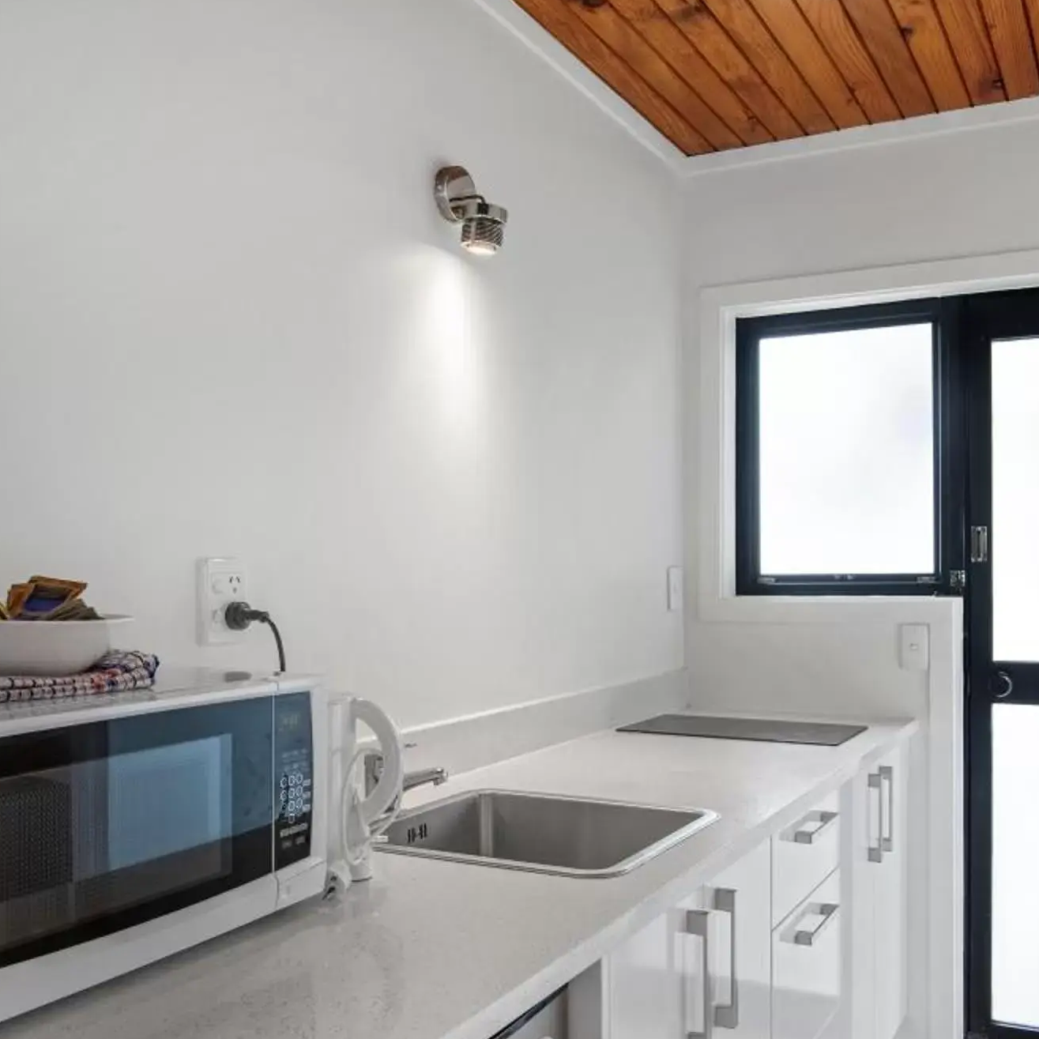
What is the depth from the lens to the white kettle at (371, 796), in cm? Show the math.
Edge pixels: (364, 698), (366, 879)
Actual size parallel to the image plane ≈ 22.4 cm
Apparent size = √((366 - 364)² + (879 - 698)²) = 181 px
Focal length ≈ 1090 px
Depth = focal length · actual size / apparent size = 1090 · 22.4 / 181 = 134.9 cm
